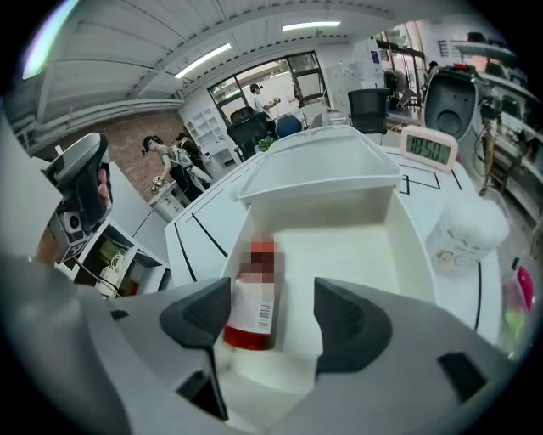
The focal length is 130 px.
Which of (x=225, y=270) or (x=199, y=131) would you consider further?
(x=199, y=131)

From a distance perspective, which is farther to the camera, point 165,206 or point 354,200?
point 165,206

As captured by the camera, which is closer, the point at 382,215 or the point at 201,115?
the point at 382,215

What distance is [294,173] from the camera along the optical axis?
16.7 cm

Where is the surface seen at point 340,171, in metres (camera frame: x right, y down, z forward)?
(0.080, -0.051, 0.134)

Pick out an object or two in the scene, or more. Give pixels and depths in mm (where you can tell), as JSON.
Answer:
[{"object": "white cup", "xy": [466, 234]}, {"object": "open white box", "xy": [357, 247], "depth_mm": 126}, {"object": "small bottle", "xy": [252, 300], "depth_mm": 95}]

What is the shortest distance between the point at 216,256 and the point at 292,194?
0.183m

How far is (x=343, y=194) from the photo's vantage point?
0.453 ft

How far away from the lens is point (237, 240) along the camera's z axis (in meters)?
0.133

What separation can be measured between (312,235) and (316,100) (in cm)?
473.8

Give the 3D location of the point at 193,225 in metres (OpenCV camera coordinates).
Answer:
(-0.226, 0.029, 0.341)

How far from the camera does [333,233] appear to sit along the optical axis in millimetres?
151

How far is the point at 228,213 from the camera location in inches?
12.25

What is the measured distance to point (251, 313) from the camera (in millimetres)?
87

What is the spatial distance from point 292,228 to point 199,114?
15.259 feet

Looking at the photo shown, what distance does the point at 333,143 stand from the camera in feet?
0.635

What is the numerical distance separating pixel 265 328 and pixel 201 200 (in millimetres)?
477

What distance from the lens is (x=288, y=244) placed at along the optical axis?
167 mm
